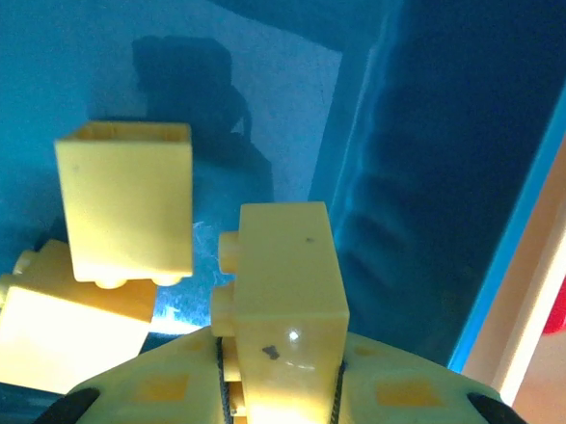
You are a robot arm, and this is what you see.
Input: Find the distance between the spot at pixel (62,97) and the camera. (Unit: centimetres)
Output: Roughly 11.2 centimeters from the viewpoint.
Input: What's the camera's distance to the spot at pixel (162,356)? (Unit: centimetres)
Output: About 7.4 centimeters.
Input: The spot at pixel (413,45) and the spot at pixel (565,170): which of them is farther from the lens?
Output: The spot at pixel (413,45) is deeper.
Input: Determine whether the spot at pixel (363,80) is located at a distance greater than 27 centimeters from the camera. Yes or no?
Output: No
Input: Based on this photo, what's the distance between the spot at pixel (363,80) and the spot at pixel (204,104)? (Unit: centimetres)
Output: roughly 5.5 centimeters
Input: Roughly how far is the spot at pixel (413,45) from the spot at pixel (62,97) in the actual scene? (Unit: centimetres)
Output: Approximately 11.3 centimeters.
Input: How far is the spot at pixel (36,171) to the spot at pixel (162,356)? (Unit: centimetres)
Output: roughly 8.2 centimeters
